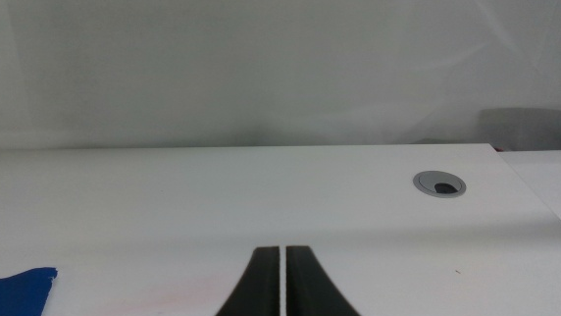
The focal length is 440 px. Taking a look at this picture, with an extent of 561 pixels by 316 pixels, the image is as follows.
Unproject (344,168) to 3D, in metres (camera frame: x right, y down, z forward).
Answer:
(0.078, 0.012, 0.540)

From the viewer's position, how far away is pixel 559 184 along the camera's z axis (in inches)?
21.21

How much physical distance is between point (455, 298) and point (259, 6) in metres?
0.37

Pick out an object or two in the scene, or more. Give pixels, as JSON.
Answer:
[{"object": "round grey cable port", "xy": [440, 184]}]

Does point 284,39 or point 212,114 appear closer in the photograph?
point 284,39

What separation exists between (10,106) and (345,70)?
1.404 ft

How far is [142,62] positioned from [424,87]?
371 millimetres

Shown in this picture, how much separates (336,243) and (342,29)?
0.28m

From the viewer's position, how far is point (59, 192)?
48.6cm

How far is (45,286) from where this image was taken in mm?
361

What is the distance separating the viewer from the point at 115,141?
58.9cm

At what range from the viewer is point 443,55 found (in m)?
0.59

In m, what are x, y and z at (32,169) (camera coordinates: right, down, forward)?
(-0.298, 0.014, 0.528)

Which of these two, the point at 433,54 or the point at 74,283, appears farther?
the point at 433,54

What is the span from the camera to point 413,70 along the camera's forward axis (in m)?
0.59

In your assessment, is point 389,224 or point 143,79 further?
point 143,79

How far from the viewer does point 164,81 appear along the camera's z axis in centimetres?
55.8

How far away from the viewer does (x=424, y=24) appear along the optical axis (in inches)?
22.32
